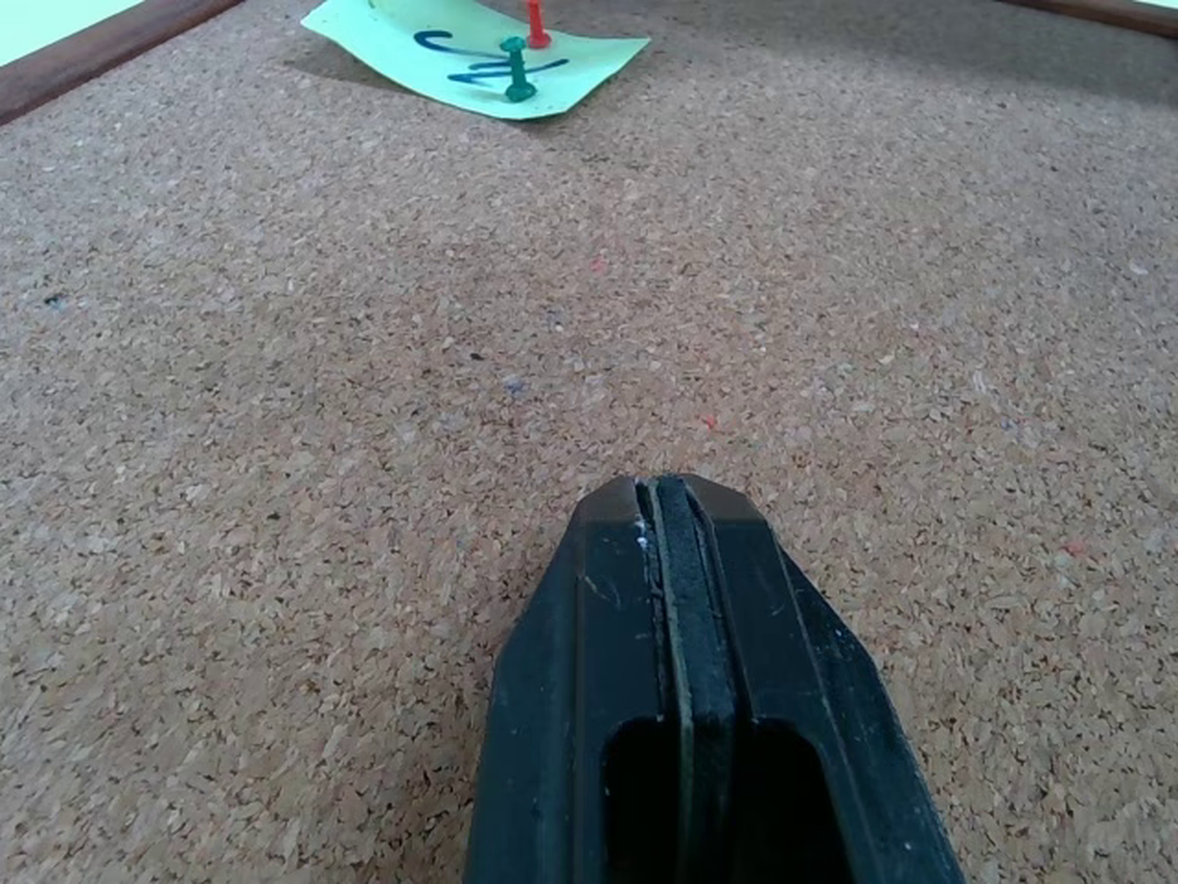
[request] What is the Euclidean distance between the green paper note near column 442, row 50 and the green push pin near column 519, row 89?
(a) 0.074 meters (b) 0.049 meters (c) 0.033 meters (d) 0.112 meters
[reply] c
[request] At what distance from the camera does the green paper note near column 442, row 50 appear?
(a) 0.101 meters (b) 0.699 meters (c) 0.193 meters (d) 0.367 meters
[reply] c
